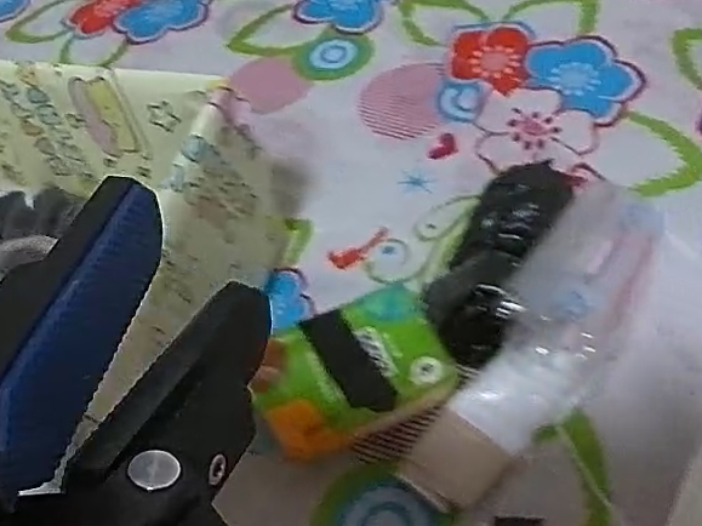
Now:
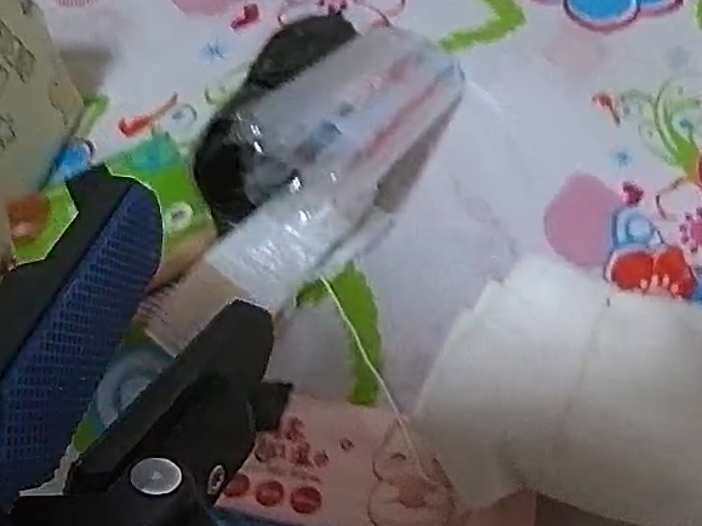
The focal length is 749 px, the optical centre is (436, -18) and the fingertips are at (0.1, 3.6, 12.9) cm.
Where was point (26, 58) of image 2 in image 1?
[251, 201]
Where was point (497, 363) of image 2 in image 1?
out of view
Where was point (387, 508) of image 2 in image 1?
out of view
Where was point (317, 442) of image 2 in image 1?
out of view
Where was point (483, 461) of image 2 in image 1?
out of view
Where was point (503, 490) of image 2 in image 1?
out of view
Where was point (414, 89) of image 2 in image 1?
[635, 251]
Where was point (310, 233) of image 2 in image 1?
[549, 384]
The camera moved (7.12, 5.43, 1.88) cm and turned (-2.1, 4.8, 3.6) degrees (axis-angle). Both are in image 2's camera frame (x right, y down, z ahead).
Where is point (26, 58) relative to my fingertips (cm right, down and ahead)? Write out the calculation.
Match in image 1: (251, 201)
Lens distortion: too large to triangulate
Estimated depth ≈ 27.1 cm
Right of the camera ≈ -16.7 cm
Down from the camera ≈ 3.1 cm
Offset = (right, down, depth) - fingertips = (-16.7, 3.1, 27.1) - (0.1, 3.6, 12.9) = (-16.8, -0.5, 14.2) cm
Between the fingers? no
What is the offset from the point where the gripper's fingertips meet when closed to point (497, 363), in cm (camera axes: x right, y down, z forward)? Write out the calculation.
Match in image 1: out of view, so can't triangulate
Estimated depth ≈ 17.2 cm
Right of the camera ≈ 1.5 cm
Down from the camera ≈ 9.7 cm
Offset = (right, down, depth) - fingertips = (1.5, 9.7, 17.2) - (0.1, 3.6, 12.9) = (1.4, 6.1, 4.3) cm
Between the fingers? no
